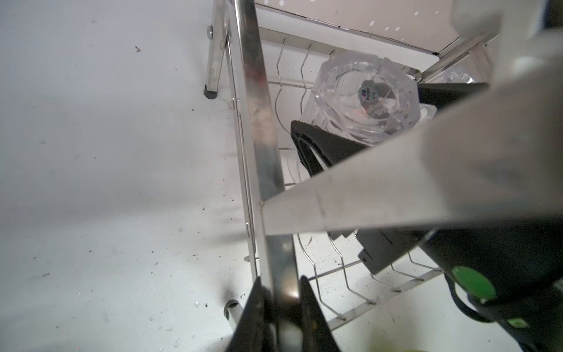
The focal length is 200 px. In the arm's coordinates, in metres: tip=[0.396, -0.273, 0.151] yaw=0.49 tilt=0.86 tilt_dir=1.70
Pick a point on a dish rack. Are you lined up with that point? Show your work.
Dish rack: at (270, 170)
Spot straight below the gripper: (230, 261)
Gap right in the image: about -0.013 m (measured parallel to the ground, though from here the point appears right of the landing spot)
Gap up in the image: about 0.046 m
Image right, in the arm's axes = (cos(yaw), sin(yaw)) = (cos(0.49), sin(0.49)) = (0.882, 0.471)
Image up, in the arm's axes = (-sin(yaw), cos(yaw)) = (-0.471, 0.882)
Move = gap right * image right + gap up * image up = -0.013 * (0.882, 0.471) + 0.046 * (-0.471, 0.882) = (-0.033, 0.034) m
Target = tip + move = (0.396, -0.273) + (-0.033, 0.034) = (0.363, -0.239) m
Length of the move = sqrt((-0.033)^2 + 0.034^2) = 0.047 m
Lined up (within 0.02 m)? 0.047 >= 0.02, so no
